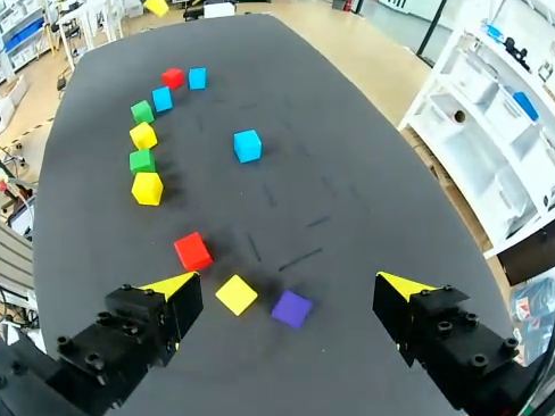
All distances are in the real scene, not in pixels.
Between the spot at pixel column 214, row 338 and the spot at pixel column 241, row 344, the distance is 1.2 in.
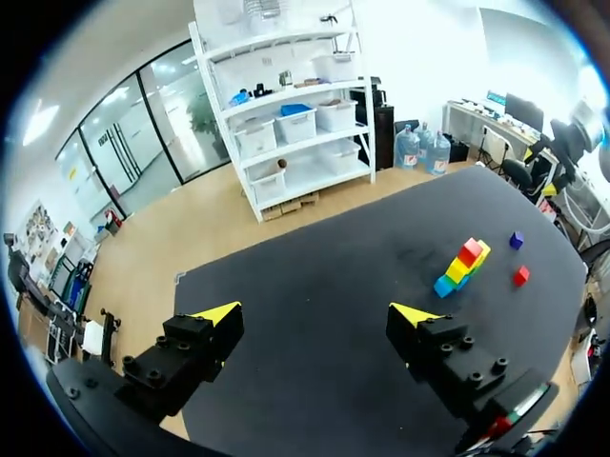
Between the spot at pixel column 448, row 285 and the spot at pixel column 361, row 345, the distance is 7.2 in.
